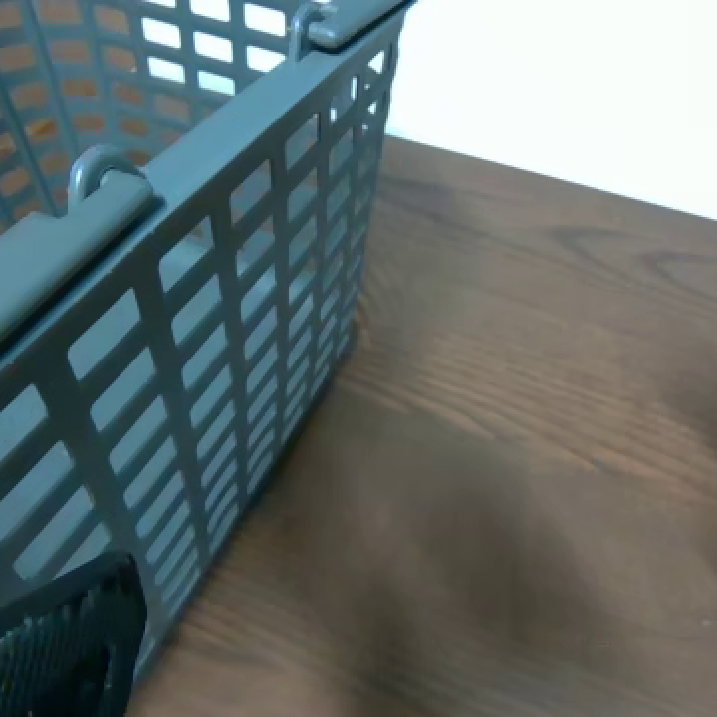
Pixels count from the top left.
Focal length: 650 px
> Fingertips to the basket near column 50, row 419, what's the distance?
10.8 cm
